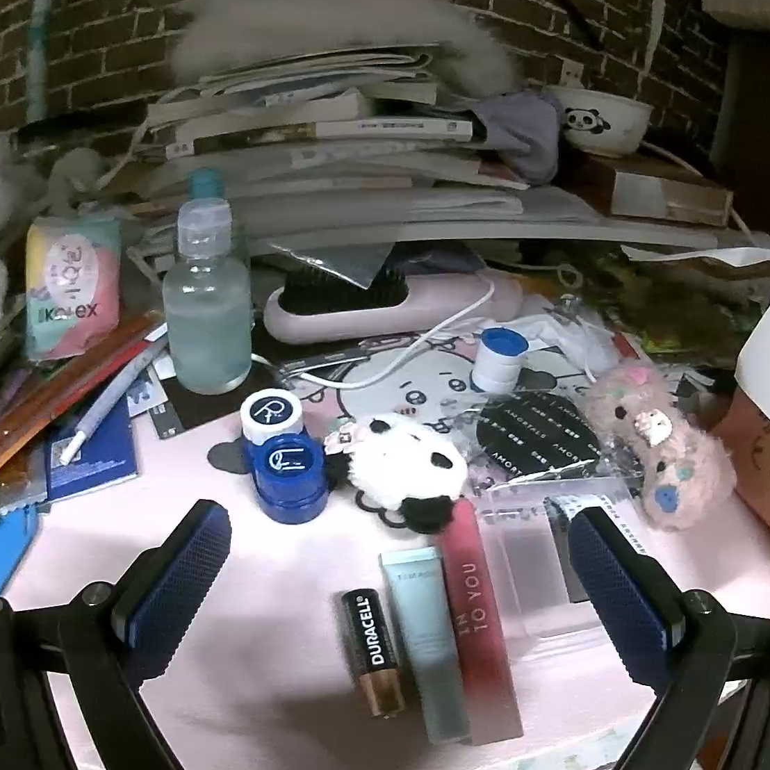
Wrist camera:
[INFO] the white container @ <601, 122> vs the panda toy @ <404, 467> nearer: panda toy
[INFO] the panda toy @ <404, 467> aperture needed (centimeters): 4
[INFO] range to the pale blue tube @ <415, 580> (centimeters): 15
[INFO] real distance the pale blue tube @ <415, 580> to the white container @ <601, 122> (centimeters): 39
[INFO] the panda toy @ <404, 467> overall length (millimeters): 57
